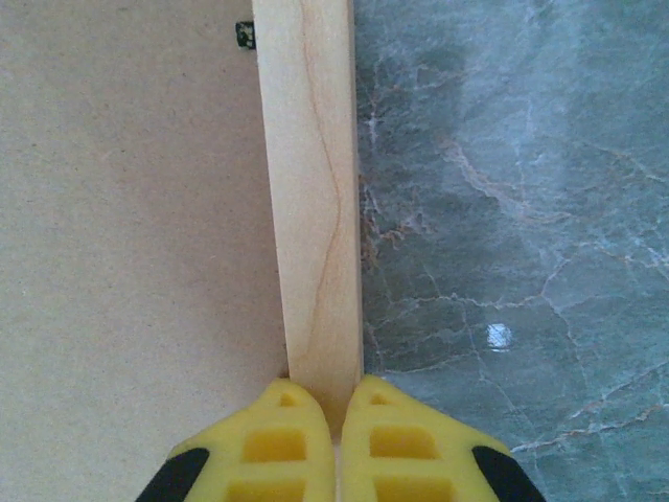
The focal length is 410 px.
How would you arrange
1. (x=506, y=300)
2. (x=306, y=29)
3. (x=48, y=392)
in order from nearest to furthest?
(x=306, y=29) < (x=506, y=300) < (x=48, y=392)

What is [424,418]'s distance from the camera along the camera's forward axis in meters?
0.07

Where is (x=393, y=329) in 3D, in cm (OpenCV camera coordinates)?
(1.3, 2.0, 9.8)

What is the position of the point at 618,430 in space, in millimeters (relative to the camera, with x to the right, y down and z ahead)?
(70, 46, 101)

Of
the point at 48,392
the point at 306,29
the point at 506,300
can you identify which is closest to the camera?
the point at 306,29

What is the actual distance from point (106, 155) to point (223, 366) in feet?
0.19

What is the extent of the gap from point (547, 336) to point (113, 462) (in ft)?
0.42

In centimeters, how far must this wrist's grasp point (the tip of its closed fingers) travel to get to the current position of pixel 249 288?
3.4

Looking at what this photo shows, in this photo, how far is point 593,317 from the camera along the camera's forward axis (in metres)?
0.09

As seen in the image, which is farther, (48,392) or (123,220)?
(48,392)

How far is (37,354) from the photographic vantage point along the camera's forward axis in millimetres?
112

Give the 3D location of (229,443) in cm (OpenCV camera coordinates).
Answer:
(-1.7, 3.1, 6.5)

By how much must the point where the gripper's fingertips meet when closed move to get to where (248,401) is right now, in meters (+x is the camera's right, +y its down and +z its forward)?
(-0.025, 0.006, 0.016)

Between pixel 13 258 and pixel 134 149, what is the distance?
0.152 ft

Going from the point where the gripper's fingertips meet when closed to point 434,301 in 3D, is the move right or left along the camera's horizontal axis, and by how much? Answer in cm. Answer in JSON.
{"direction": "right", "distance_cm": 2.2}

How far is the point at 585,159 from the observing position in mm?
80

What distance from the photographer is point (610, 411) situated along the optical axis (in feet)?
0.33

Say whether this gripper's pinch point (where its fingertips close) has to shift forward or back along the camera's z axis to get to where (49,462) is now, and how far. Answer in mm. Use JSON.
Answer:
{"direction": "forward", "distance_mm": 33}

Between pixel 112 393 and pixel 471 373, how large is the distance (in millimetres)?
98

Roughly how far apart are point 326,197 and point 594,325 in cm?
6.8

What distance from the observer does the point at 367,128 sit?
82 mm

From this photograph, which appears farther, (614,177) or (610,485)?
(610,485)

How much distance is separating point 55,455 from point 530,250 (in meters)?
0.15

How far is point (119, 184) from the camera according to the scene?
0.09 meters

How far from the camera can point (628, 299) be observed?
0.09 m

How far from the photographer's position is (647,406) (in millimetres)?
98

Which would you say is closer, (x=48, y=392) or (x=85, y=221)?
(x=85, y=221)
